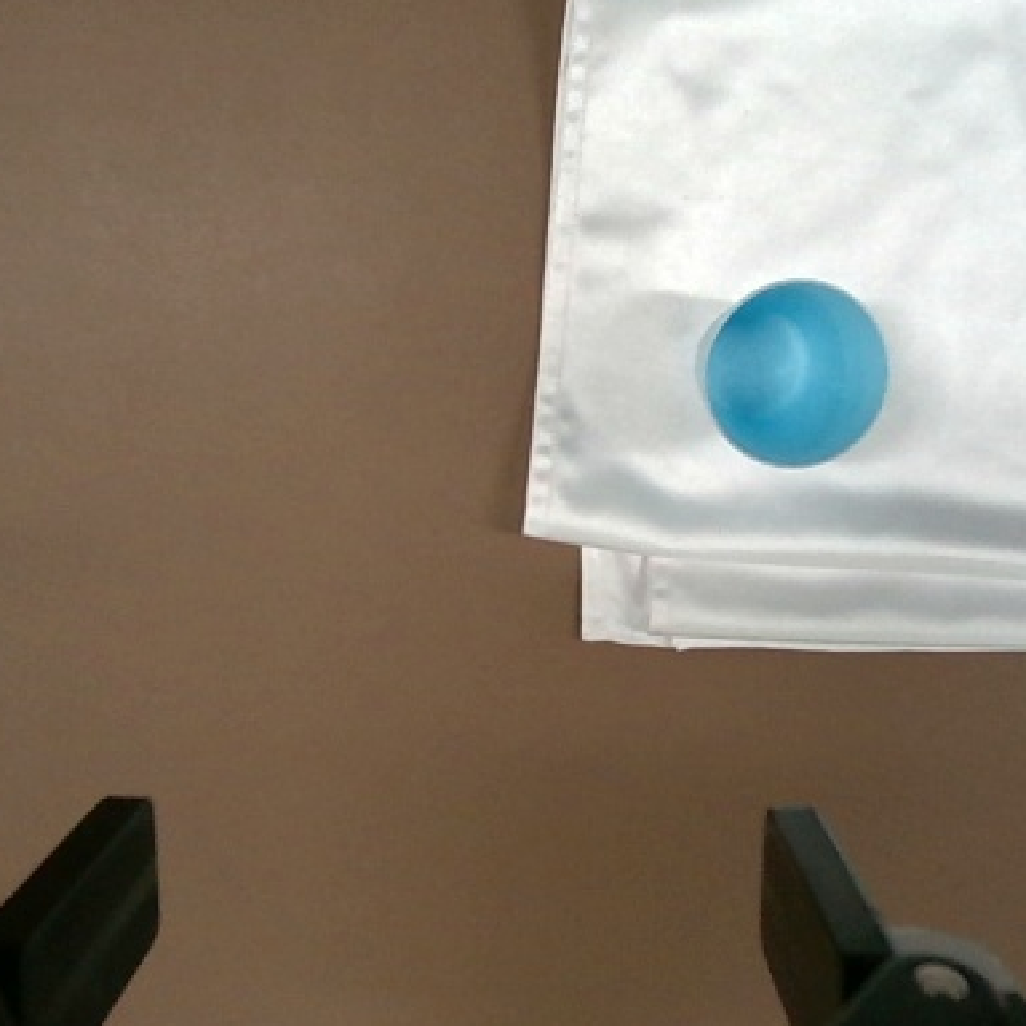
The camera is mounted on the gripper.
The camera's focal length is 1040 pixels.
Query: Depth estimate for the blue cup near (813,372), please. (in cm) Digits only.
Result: 43.4
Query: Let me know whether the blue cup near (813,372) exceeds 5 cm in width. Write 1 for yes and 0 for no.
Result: 1
